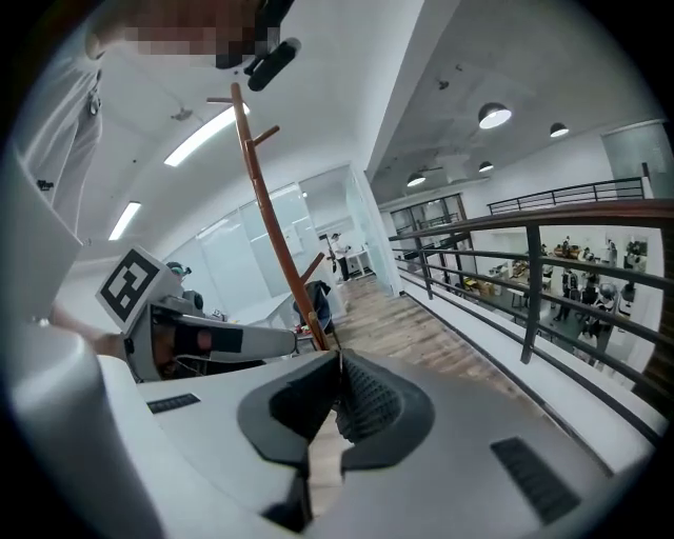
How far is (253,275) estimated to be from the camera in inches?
102.51

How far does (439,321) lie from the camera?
157.2 cm

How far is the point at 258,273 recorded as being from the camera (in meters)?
2.599

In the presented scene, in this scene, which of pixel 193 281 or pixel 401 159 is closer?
pixel 193 281

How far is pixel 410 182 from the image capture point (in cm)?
411.2

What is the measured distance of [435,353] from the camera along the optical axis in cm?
118.7

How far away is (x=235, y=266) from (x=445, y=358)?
327.2 cm

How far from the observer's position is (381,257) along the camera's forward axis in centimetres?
269.7

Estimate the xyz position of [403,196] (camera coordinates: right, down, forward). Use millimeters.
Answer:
(2216, -2597, 5141)

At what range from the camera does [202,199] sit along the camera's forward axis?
91.47 inches

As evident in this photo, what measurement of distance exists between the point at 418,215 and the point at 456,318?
5.775m

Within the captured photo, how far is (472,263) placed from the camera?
6.167 metres

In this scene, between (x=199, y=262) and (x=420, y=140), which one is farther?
(x=420, y=140)

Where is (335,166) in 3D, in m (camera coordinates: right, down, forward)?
(-0.100, -1.727, 2.403)

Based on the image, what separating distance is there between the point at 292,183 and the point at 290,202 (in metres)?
0.325

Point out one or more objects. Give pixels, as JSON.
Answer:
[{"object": "stand", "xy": [276, 226]}]

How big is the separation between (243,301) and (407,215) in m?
6.229

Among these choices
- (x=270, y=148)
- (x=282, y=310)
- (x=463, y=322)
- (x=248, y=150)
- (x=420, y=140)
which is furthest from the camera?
(x=420, y=140)
